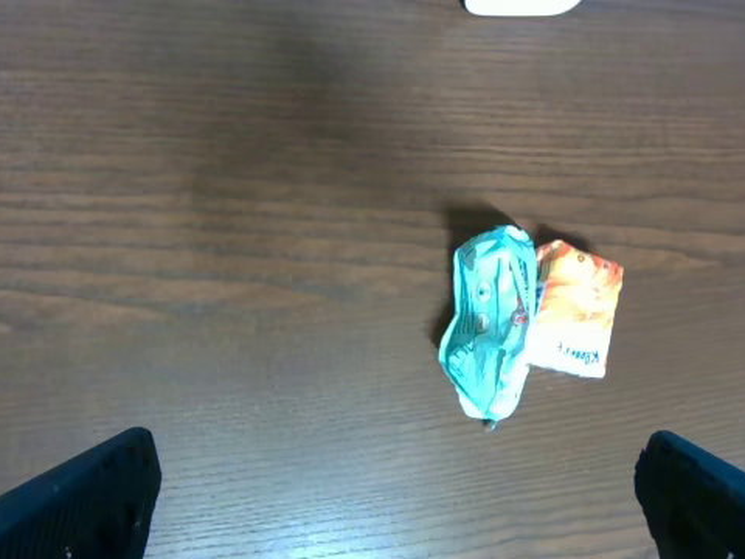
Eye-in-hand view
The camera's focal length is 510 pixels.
the orange packet at [576, 308] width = 0.046 metres
the orange packet at [576, 308] estimated length = 0.072 metres
the orange packet at [576, 308] depth estimate = 0.298 metres
the crumpled teal packet at [488, 325] depth estimate = 0.291 metres
